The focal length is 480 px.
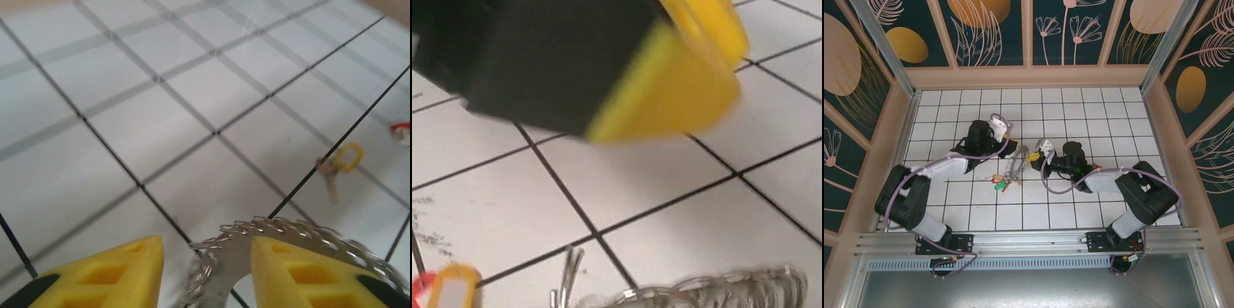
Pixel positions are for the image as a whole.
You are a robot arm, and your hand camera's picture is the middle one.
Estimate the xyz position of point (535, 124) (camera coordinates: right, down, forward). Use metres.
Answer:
(-0.021, -0.008, 0.120)

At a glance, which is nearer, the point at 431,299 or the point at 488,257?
the point at 431,299

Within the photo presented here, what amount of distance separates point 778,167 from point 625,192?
9.8 centimetres

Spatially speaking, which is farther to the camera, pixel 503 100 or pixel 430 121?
pixel 430 121

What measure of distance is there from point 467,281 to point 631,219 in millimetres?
101

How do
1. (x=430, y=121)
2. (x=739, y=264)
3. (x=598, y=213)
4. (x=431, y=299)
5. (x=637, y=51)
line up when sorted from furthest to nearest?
(x=430, y=121)
(x=598, y=213)
(x=739, y=264)
(x=431, y=299)
(x=637, y=51)

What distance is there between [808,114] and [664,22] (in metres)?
0.284

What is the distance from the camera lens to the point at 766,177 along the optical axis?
310mm

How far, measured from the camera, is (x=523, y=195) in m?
0.302

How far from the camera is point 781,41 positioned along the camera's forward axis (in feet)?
1.464

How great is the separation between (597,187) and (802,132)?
14.6 centimetres

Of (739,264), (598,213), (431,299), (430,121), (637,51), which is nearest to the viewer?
(637,51)

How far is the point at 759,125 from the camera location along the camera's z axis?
1.152 ft

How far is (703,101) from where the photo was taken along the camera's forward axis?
12.3cm

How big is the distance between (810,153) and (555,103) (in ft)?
0.826

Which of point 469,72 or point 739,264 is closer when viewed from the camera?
point 469,72

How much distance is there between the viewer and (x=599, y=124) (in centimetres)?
11.7

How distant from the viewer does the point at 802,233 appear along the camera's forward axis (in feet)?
0.898

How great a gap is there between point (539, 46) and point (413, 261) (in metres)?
0.201

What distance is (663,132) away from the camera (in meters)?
0.126

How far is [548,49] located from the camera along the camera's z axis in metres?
0.109

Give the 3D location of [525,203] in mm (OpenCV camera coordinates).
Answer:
(-59, 31, 296)

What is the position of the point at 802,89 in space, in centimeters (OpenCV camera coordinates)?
(13.8, -4.8, 38.5)
